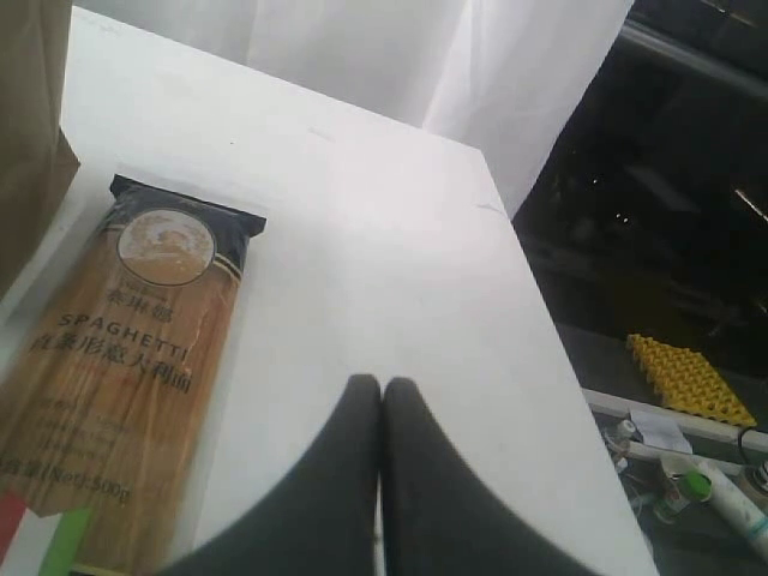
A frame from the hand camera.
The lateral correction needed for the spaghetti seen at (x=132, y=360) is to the left.
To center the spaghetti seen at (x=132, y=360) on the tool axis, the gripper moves 4.6 in left and 2.8 in down.
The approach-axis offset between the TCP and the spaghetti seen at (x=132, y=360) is 5.8 in.
